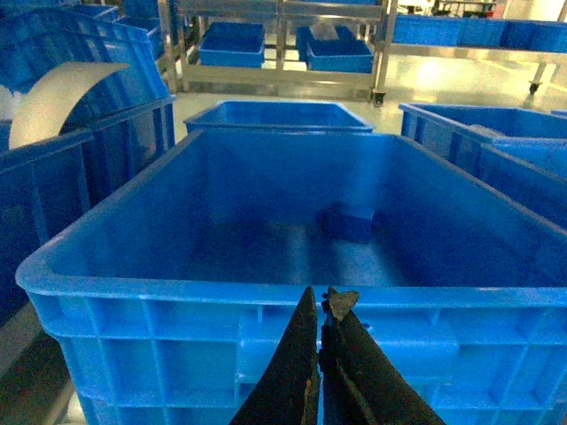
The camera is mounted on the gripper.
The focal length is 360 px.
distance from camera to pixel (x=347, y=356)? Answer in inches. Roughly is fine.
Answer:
3 inches
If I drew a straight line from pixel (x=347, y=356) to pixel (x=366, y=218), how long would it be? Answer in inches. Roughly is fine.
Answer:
18 inches
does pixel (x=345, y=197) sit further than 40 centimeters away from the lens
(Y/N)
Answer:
Y
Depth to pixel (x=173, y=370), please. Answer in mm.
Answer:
190 millimeters
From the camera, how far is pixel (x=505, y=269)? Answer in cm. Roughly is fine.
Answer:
29 centimeters
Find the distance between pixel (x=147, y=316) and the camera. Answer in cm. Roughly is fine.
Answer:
16 centimeters
